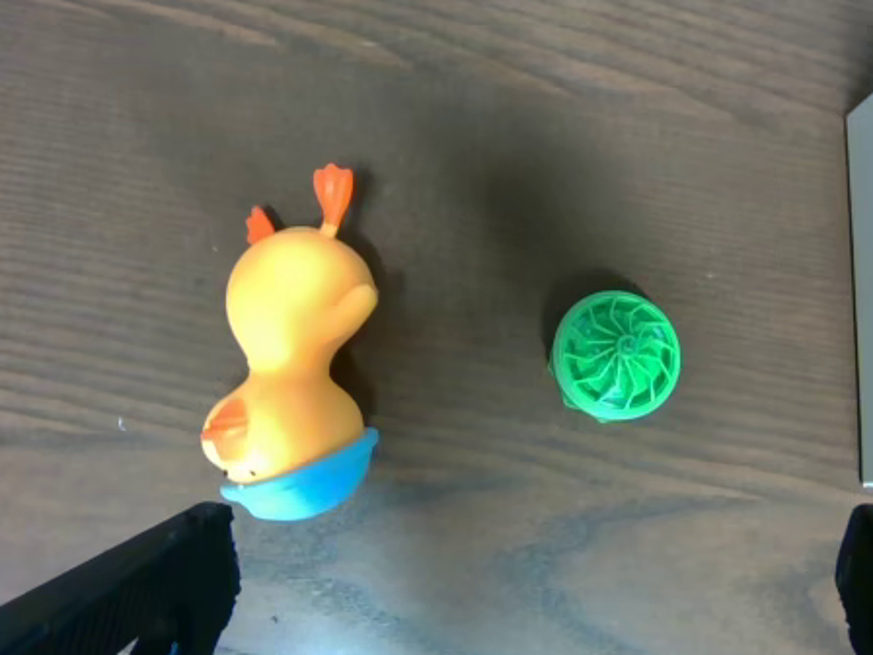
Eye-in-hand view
If the column index for the green ball were accidentally copied from the yellow duck, would it be too small or too large, with columns numbered left to right?
=> Too small.
One person says the green ball is left of the yellow duck in the camera view; another says right. Which word did the correct person use: left or right?
=> Right.
